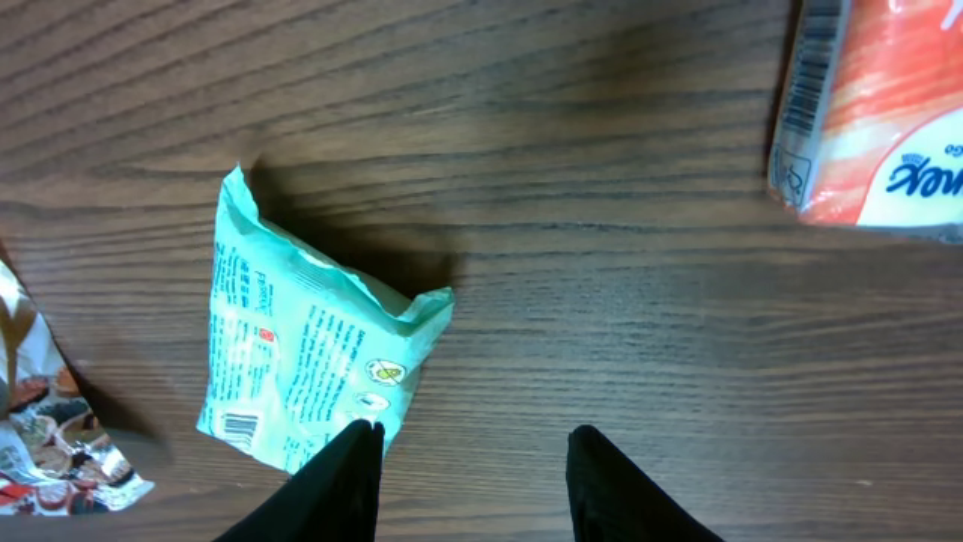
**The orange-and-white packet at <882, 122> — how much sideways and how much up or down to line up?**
Aiming the tool tip at the orange-and-white packet at <882, 122> without moving forward requires 0.079 m right and 0.058 m up.

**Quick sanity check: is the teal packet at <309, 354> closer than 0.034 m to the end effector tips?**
no

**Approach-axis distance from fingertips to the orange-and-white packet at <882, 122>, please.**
The approach depth from the fingertips to the orange-and-white packet at <882, 122> is about 0.026 m.

